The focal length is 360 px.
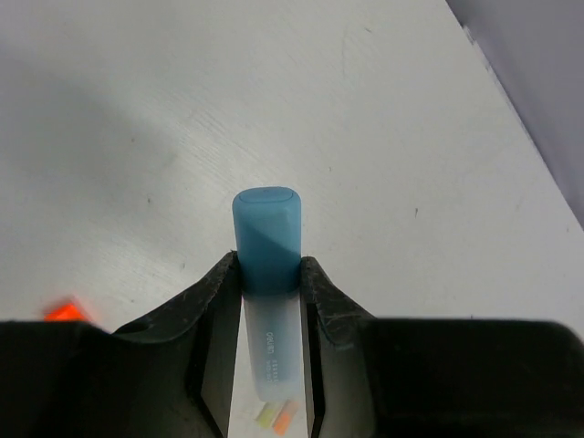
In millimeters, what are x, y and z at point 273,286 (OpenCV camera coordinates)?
(-5, 25, 137)

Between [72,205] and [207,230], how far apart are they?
10.6cm

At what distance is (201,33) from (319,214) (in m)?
0.188

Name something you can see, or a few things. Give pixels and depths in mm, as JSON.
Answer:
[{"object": "pale barrel", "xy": [271, 350], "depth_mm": 156}, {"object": "blue pen cap", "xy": [266, 239], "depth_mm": 124}]

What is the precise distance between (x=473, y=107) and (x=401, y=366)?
1.420ft

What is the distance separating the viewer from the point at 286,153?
12.74 inches

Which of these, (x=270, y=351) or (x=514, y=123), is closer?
(x=270, y=351)

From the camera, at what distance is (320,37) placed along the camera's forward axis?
305 mm

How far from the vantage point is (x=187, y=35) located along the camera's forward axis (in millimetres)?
266

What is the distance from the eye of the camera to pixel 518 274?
51.3cm

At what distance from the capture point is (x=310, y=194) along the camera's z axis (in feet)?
1.132

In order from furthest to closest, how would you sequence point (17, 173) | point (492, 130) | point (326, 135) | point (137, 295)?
1. point (492, 130)
2. point (326, 135)
3. point (137, 295)
4. point (17, 173)

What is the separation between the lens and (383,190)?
1.237 ft

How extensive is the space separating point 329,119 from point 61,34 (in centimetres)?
21.5

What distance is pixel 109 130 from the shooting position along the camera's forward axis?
10.40 inches

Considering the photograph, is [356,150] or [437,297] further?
[437,297]

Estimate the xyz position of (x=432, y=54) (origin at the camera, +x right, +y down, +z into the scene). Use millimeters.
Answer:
(145, -166, 351)

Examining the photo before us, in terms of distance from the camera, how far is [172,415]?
64 mm
